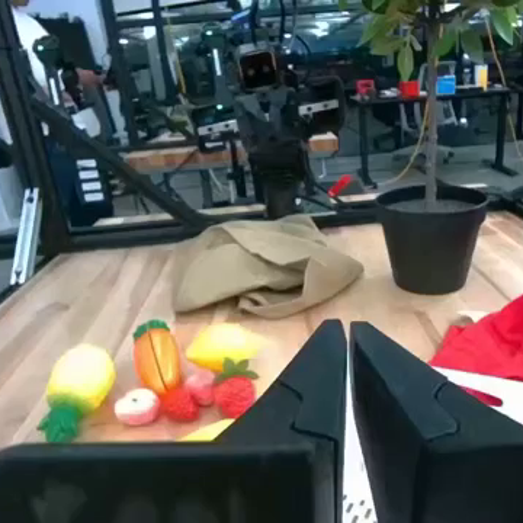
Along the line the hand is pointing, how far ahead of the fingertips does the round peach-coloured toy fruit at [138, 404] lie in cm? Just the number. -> 19
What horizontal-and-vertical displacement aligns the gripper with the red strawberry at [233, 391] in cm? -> 7 to the left, 16 down
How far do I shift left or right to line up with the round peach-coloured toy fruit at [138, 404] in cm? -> 14 to the left
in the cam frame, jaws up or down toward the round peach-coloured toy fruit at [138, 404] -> down
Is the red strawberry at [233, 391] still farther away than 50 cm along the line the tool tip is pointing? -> no
